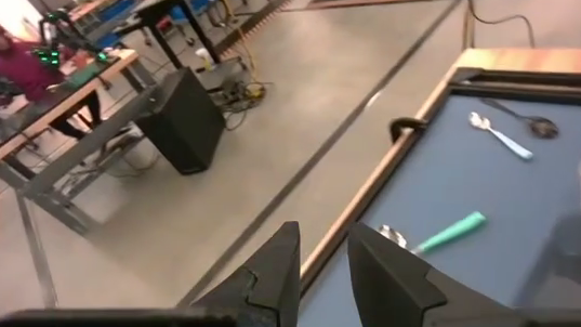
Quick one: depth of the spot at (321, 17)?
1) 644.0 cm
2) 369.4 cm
2)

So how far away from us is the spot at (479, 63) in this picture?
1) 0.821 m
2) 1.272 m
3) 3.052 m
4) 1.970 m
1)

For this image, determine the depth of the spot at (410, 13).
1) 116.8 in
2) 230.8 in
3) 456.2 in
1)

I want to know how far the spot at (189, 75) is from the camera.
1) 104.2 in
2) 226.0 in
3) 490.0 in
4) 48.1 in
1)

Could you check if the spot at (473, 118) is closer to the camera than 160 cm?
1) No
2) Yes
2)

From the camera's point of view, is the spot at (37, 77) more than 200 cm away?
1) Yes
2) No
1)

